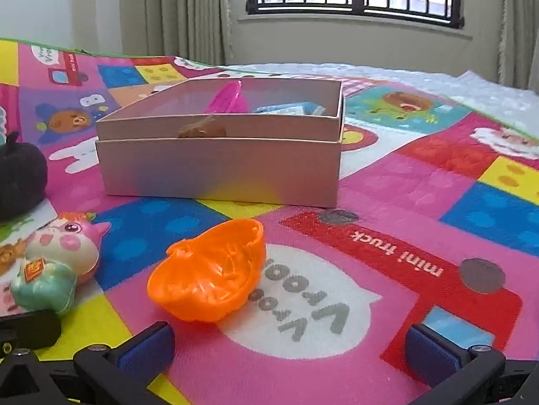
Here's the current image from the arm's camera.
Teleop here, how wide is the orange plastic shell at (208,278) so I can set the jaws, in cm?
Approximately 5.3 centimetres.
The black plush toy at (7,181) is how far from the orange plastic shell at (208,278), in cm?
Somewhere around 22.8 centimetres.
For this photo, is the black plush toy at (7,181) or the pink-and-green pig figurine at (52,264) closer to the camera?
The closer one is the pink-and-green pig figurine.
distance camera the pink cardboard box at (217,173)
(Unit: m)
Its depth is about 0.243 metres.
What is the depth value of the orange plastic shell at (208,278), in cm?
14.6 centimetres, roughly.
